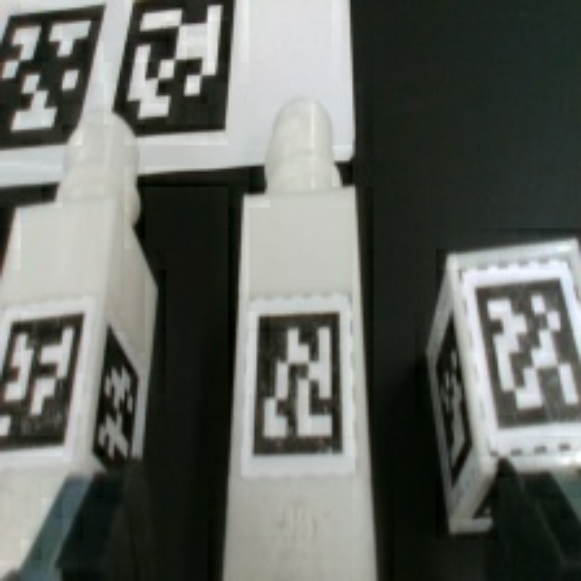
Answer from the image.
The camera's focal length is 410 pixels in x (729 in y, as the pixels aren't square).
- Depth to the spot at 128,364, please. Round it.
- 12 centimetres
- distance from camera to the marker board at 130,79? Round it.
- 17 centimetres
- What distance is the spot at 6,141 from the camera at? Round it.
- 17 centimetres
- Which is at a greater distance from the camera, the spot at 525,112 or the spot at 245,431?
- the spot at 525,112
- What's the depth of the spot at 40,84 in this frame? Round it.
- 18 centimetres
